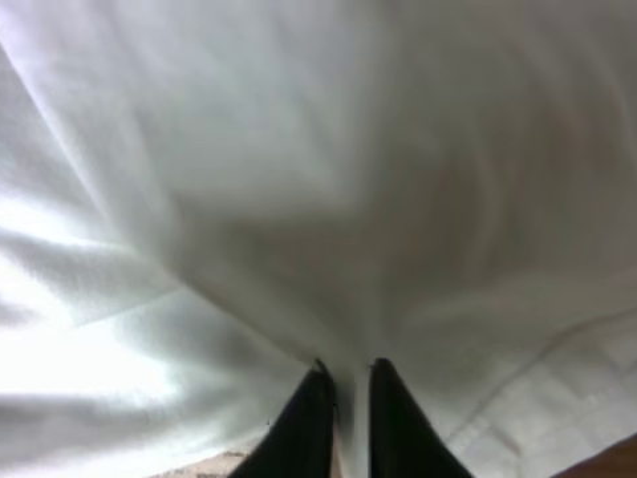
### Estimate the distance between the camera and the spot at pixel (321, 258).
Options: 4.7 centimeters | 9.4 centimeters | 18.9 centimeters | 2.4 centimeters
9.4 centimeters

### Please tell me the depth of the hem at (619, 347) as seen from the camera.
Options: 11.0 centimeters | 15.8 centimeters | 33.0 centimeters | 22.9 centimeters
11.0 centimeters

### Measure the straight-line distance from the spot at pixel (31, 191) to the hem at (619, 347).
Options: 55.1 centimeters | 14.4 centimeters | 28.1 centimeters | 107.9 centimeters
14.4 centimeters

